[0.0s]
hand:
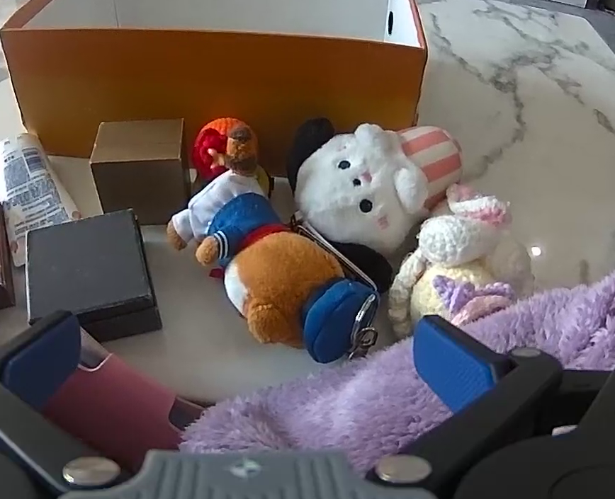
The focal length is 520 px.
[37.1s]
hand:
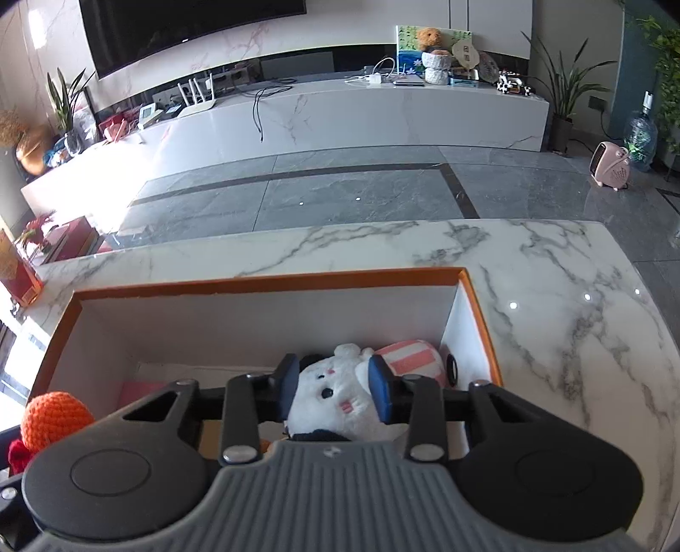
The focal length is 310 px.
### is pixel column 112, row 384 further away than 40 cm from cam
no

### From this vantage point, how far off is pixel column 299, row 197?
113.8 cm

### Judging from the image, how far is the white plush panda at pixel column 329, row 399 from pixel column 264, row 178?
125.2 cm

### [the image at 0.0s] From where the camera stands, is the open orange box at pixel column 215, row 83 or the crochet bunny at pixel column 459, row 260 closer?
the crochet bunny

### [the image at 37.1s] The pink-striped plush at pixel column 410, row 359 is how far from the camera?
19.3 cm

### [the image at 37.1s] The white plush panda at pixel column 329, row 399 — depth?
16.7 cm

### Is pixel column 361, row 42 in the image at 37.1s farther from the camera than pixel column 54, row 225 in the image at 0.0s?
yes

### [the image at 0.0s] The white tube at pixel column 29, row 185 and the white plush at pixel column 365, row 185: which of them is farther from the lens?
the white tube

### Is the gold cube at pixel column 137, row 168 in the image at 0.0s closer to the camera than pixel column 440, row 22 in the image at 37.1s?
yes

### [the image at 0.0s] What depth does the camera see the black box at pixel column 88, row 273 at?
29.6 cm

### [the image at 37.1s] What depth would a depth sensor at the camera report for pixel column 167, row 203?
125.8 cm

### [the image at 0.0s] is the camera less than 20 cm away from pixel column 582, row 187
no

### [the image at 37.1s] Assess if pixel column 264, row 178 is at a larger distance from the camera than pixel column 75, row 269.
yes

